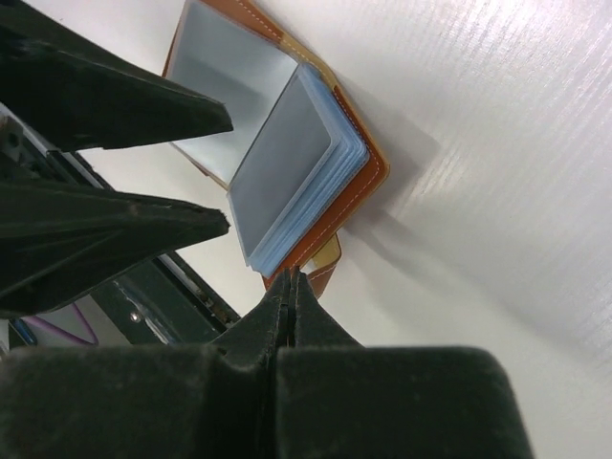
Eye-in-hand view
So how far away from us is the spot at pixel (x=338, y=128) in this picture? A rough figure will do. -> 6 in
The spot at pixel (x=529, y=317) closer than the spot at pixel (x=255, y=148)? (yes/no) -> yes
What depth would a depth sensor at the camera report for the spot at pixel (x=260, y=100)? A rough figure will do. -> 8 in
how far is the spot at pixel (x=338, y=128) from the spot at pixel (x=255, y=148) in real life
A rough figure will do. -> 3 in
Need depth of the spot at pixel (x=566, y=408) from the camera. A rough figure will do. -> 7 in
